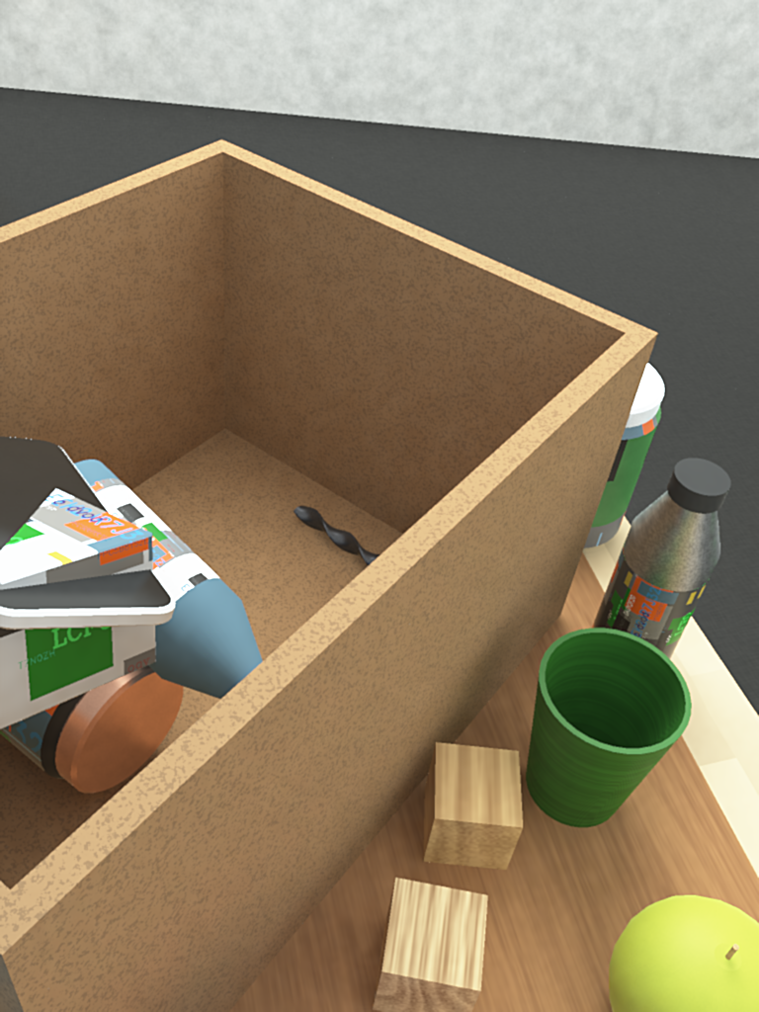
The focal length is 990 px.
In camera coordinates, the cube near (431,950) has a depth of 17 in.
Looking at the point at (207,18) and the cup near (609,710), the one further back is the point at (207,18).
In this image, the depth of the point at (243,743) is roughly 12 in.
